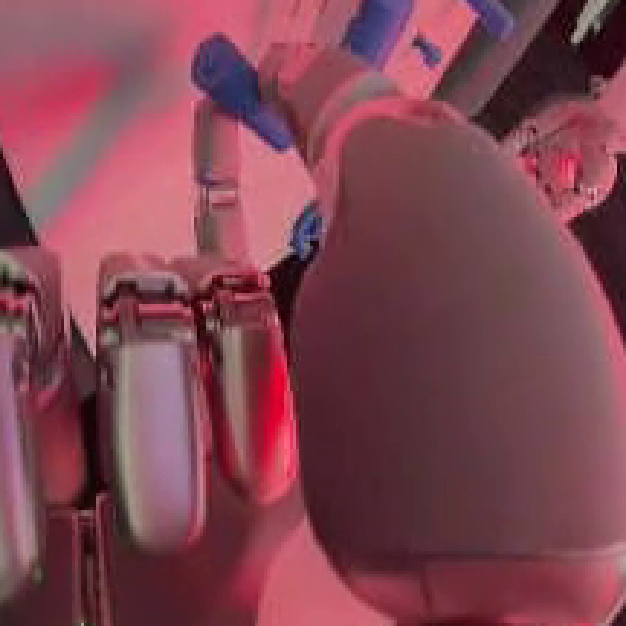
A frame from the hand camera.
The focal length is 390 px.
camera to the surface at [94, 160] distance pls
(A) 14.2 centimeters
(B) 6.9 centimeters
(A)
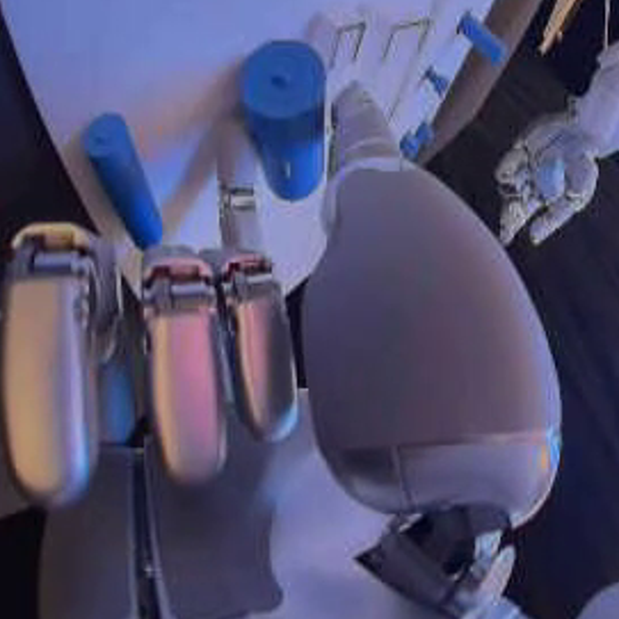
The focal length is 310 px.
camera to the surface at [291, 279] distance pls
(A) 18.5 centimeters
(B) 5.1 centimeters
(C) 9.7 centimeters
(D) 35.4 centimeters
(D)
